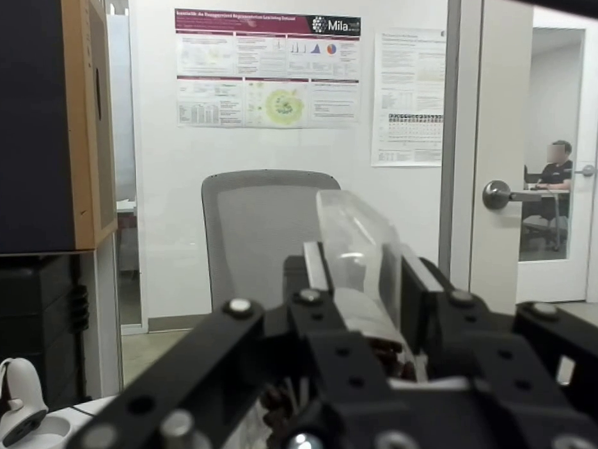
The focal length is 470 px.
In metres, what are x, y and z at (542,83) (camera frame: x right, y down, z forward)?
(1.762, -1.024, 3.556)

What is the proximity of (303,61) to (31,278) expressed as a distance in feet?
7.82

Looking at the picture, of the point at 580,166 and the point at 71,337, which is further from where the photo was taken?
the point at 580,166

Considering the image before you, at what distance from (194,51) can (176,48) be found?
3.99 inches

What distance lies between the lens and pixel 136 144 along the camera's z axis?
8.900 ft

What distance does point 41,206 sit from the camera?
3.058 feet

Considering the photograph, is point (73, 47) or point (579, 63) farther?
point (579, 63)

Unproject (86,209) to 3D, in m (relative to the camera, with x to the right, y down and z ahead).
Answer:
(-0.448, -0.032, 0.958)

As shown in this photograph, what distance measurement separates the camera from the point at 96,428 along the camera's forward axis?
0.08 m

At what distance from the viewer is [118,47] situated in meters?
2.62

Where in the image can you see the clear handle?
(353, 236)

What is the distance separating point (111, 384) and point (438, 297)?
1483 millimetres

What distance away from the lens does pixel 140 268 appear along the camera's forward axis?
2.79 m

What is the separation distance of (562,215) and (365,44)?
6.562 feet

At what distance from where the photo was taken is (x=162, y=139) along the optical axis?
9.028 feet

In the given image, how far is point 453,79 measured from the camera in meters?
1.57

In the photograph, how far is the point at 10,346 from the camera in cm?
93.4

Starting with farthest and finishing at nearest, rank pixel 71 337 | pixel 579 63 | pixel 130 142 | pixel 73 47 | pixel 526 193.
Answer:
pixel 579 63 > pixel 130 142 > pixel 526 193 > pixel 71 337 > pixel 73 47
